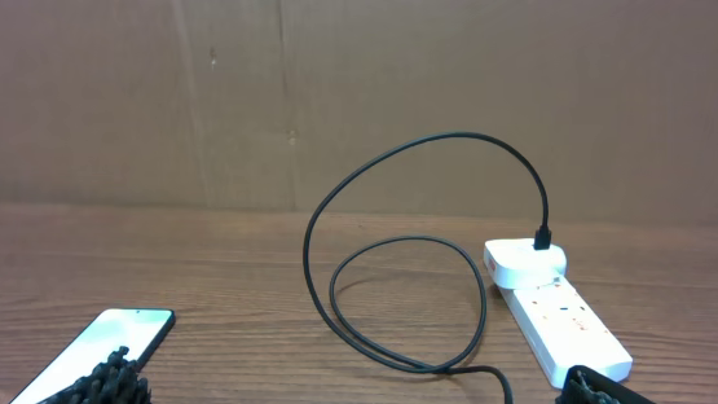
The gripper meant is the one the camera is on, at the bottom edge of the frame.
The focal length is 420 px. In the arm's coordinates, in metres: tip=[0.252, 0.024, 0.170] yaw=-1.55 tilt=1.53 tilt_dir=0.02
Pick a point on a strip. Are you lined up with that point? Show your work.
Strip: at (556, 311)
Where the gripper would land if lowered straight down: below the picture
Offset right in the picture ≈ 0.170 m
Offset up in the picture ≈ 0.230 m
Picture right, in the arm's axes = (cos(yaw), sin(yaw)) = (cos(-1.55), sin(-1.55)) = (0.021, -1.000)
Picture up, in the arm's axes = (-sin(yaw), cos(yaw)) = (1.000, 0.021)
Move = offset right · picture right + offset up · picture up = 0.170 · (0.021, -1.000) + 0.230 · (1.000, 0.021) = (0.234, -0.165) m
Target = tip + move = (0.252, 0.024) + (0.234, -0.165) = (0.486, -0.141) m
Length of the move = √(0.234² + (-0.165)²) = 0.286 m
Lined up (within 0.02 m)? 0.286 ≥ 0.02, so no
